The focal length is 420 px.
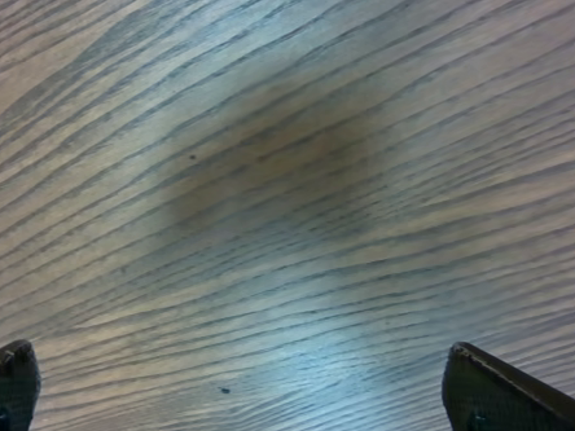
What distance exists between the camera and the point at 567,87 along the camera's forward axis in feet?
0.565

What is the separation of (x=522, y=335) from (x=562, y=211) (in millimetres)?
60

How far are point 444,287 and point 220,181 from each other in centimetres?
11.1

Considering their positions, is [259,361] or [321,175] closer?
[321,175]

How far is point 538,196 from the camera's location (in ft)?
0.609

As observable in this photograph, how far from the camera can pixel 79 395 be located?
0.218m

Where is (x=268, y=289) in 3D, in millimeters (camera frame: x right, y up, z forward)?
(-9, -35, 198)

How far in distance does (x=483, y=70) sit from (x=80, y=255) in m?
0.191

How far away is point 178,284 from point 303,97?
0.338 feet

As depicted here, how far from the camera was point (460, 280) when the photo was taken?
19.7 cm

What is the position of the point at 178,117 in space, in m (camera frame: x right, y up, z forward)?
(-0.046, 0.042, 0.173)

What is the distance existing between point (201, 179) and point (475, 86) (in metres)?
0.116

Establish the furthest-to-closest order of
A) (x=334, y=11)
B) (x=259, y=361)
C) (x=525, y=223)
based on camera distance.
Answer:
(x=259, y=361) → (x=525, y=223) → (x=334, y=11)

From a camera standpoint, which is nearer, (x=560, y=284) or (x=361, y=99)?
(x=361, y=99)

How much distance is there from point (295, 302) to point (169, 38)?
5.07 inches

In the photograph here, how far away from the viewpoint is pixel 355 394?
0.216 m

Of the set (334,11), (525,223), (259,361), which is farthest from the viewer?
(259,361)

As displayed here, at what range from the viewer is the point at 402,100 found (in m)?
0.173

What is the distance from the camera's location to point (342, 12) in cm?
16.2

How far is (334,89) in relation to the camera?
6.72 inches

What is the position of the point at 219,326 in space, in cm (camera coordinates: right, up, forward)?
(-3.4, -5.5, 20.4)

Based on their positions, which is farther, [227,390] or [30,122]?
[227,390]

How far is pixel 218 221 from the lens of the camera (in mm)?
188
